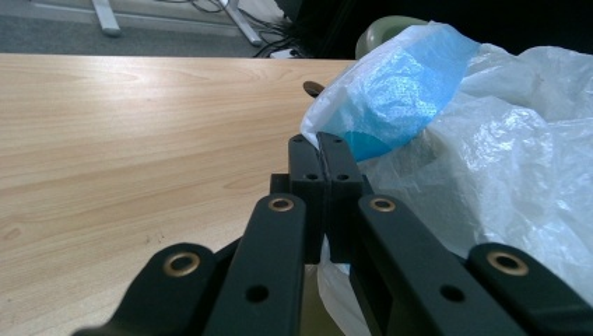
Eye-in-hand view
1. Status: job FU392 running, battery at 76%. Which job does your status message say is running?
The running job is FU392.
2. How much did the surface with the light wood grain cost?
Can't tell its price from a photo.
3. Would the wooden table at (x=127, y=133) be more than 60 cm from the camera in this shot? Write 1 for yes and 0 for no.
0
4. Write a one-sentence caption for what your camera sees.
A black gripper pinches a crinkled white and blue plastic bag beside a light wooden tabletop.
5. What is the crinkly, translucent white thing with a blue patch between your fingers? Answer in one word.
Bag
